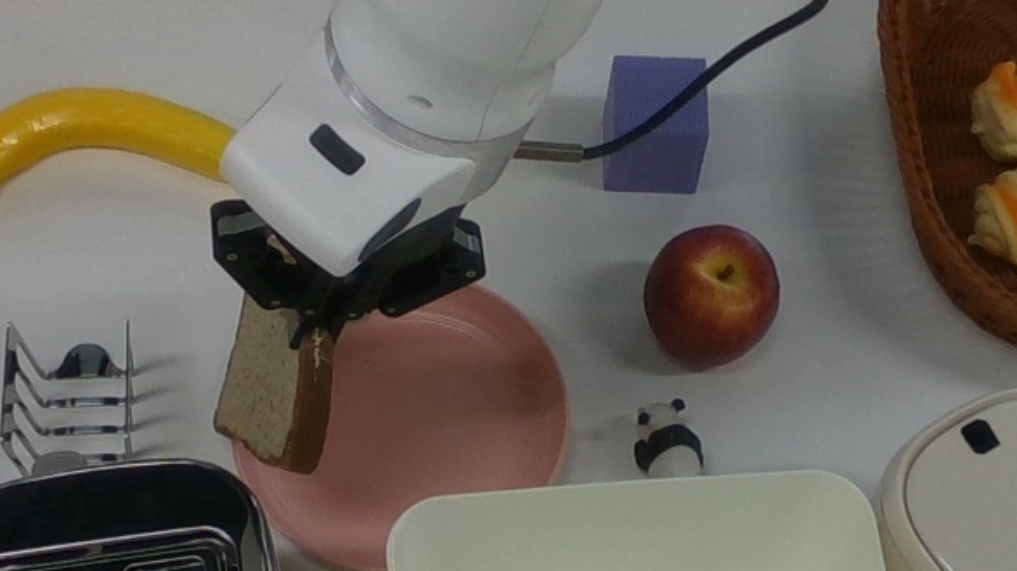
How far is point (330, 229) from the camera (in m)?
0.564
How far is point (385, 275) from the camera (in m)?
0.709
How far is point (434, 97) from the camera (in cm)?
55.2
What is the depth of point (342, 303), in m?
0.749
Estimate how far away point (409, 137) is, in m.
0.569
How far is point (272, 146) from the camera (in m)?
0.566
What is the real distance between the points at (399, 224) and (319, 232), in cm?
3.8
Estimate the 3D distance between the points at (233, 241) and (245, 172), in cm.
11.9
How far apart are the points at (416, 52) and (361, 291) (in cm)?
19.6
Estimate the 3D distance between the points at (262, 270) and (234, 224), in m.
0.028
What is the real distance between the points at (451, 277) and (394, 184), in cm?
15.7
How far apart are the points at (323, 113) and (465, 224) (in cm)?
16.4
